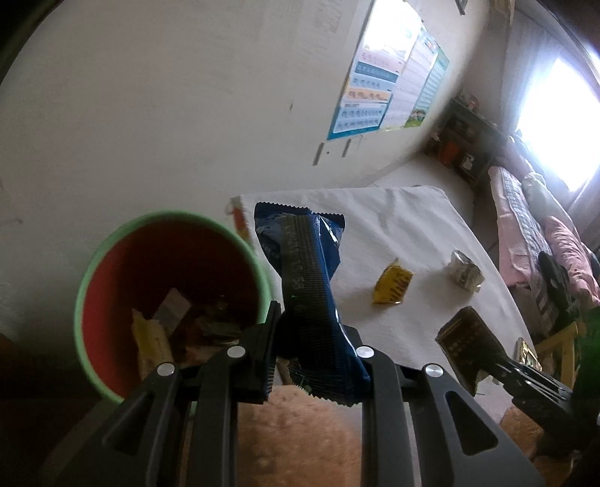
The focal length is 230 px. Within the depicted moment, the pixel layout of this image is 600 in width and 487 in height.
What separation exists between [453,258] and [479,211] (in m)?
1.496

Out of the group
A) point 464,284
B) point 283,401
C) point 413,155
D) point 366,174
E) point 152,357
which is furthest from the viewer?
point 413,155

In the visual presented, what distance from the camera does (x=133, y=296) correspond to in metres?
0.285

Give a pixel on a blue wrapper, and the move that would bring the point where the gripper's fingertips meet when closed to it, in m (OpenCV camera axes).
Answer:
(311,284), offset (0.005, -0.022, -0.038)

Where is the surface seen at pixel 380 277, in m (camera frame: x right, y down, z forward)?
(0.105, 0.033, 0.288)

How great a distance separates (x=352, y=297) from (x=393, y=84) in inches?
34.55

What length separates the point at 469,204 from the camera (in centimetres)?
155.3

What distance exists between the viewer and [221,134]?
0.385 meters

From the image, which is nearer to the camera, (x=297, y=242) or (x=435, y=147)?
(x=297, y=242)

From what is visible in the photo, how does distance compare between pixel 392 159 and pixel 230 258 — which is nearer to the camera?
pixel 230 258

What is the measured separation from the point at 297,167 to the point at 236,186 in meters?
0.219

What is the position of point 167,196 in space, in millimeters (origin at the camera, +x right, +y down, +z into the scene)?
(-258, -110, 387)

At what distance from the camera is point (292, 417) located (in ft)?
0.387

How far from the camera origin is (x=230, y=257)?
272mm

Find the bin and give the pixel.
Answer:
(86, 284)

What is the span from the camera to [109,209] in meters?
0.292

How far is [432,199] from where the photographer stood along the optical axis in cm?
49.5

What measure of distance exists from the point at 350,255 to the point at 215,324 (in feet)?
0.758

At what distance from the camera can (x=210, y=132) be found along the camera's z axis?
1.191 feet
